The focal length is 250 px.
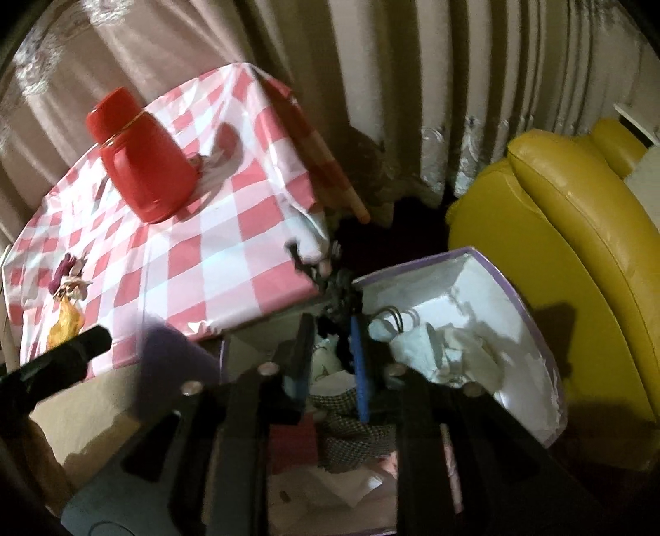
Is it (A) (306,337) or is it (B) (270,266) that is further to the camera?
(B) (270,266)

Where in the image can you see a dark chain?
[330,284]

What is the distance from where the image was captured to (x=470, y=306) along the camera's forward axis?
30.9 cm

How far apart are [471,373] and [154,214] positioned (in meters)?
0.50

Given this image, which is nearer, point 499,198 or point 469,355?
point 469,355

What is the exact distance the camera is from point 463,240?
579mm

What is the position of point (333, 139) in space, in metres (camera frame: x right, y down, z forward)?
(0.001, -0.349, 0.691)

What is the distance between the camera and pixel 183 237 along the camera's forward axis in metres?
0.31

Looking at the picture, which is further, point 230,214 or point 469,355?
point 230,214

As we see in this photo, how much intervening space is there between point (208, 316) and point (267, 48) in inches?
21.16

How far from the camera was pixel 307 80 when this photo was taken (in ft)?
1.69

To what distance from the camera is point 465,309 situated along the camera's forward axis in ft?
1.07

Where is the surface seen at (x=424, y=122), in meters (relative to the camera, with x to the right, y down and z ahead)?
(0.286, -0.424, 0.677)

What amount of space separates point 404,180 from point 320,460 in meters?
0.91

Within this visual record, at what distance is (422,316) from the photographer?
1.121 ft

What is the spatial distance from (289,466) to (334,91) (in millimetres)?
753

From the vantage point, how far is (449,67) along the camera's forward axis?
19.83 inches

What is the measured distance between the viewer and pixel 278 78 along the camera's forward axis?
0.46m

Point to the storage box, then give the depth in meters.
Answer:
(489, 309), 0.268 meters
